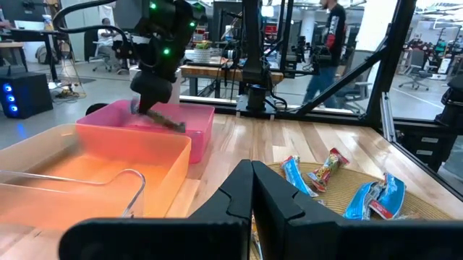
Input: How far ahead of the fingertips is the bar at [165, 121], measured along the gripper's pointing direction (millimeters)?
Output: About 357mm.
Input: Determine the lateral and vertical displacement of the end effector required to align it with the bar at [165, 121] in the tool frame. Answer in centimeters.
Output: The alignment correction needed for the bar at [165, 121] in the tool frame is 15.0cm to the left and 8.6cm down.
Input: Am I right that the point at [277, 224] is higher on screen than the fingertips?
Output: No.
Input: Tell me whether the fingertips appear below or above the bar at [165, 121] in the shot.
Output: The fingertips appear below the bar at [165, 121] in the shot.
